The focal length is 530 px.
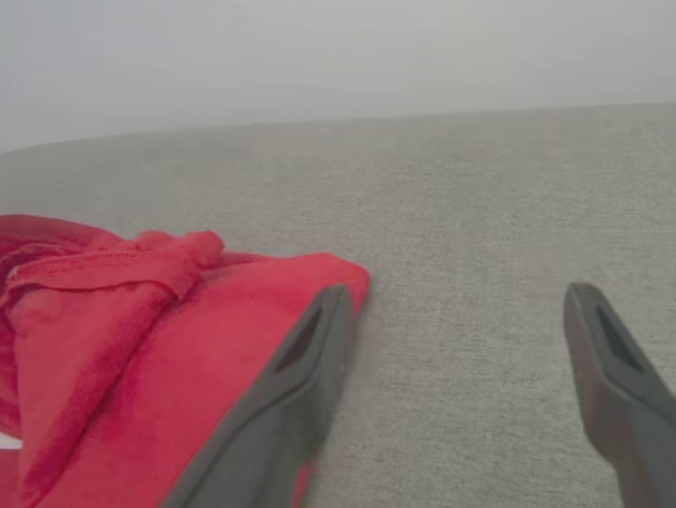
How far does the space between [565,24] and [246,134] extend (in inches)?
13.16

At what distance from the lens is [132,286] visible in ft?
0.83

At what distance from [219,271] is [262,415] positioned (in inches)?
7.94

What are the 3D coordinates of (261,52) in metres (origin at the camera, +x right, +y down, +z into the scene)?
(-0.090, -0.238, 0.632)

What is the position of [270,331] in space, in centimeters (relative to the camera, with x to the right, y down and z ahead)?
(-2.7, 3.2, 23.6)

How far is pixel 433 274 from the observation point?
27.1cm

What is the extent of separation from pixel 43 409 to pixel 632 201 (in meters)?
0.29

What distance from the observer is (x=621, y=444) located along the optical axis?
0.07 metres

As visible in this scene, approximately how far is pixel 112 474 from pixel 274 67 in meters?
0.53

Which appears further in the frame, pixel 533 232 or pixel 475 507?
pixel 533 232

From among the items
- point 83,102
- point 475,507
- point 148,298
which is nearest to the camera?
point 475,507

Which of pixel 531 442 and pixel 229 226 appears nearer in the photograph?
pixel 531 442

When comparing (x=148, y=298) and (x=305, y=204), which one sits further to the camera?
(x=305, y=204)

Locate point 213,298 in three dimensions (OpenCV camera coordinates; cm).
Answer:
(-5.4, 2.0, 25.4)

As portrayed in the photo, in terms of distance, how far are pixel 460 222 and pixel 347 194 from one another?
3.52 inches

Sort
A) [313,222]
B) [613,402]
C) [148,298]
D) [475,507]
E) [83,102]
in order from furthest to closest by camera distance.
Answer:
[83,102] → [313,222] → [148,298] → [475,507] → [613,402]

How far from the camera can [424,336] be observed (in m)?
0.25

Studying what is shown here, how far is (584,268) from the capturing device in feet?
0.79

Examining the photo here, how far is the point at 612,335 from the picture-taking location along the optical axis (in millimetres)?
83

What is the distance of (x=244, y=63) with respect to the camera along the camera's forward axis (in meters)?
0.65

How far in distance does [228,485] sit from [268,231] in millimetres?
276

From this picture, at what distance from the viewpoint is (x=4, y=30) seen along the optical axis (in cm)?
74.2

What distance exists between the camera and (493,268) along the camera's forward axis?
261 mm
